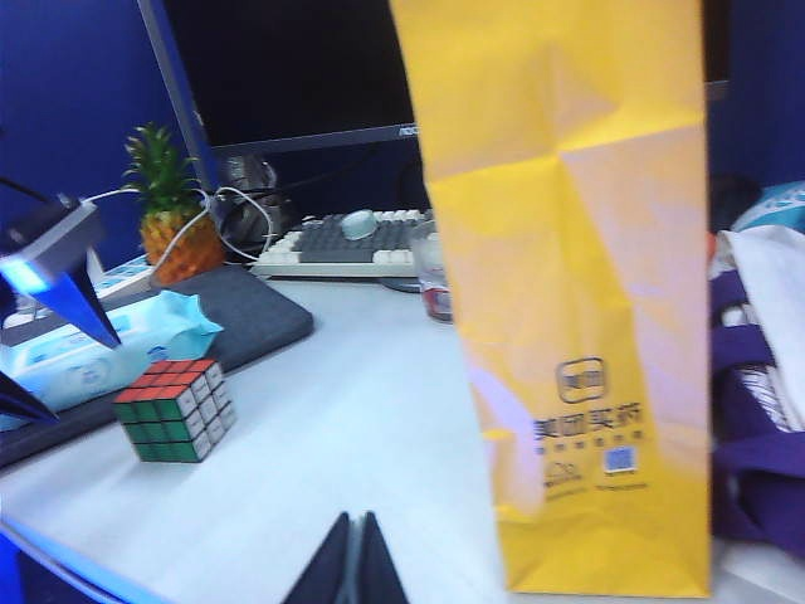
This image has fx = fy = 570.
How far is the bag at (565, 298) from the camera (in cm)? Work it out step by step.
Actual size: about 9.4 cm
Edge pixels: (452, 300), (707, 296)
Size in the image = sqrt((707 - 452)^2 + (300 - 296)^2) = 255 px
Depth = focal length * actual size / size in the image = 570 * 9.4 / 255 = 21.0 cm
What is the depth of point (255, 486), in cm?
40.2
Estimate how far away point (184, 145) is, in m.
0.845
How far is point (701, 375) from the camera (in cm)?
22.5
